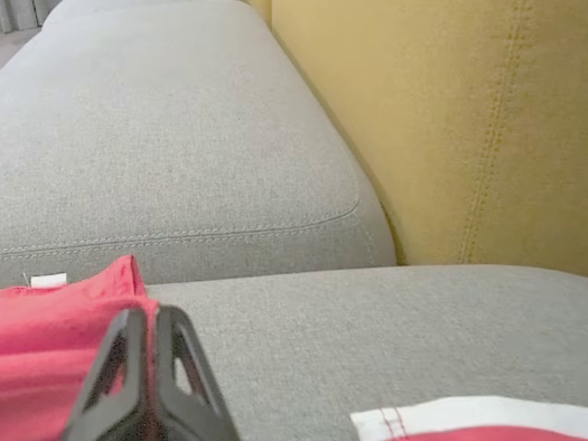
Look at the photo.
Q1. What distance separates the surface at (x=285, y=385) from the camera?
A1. 268 mm

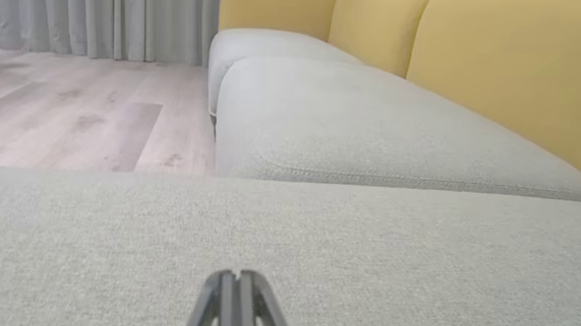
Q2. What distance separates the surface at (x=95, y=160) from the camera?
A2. 1555 mm

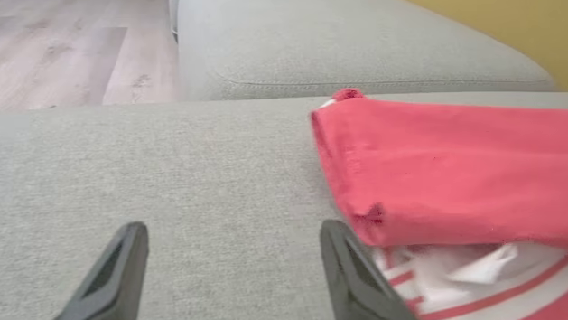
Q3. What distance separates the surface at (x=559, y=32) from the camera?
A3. 773 mm

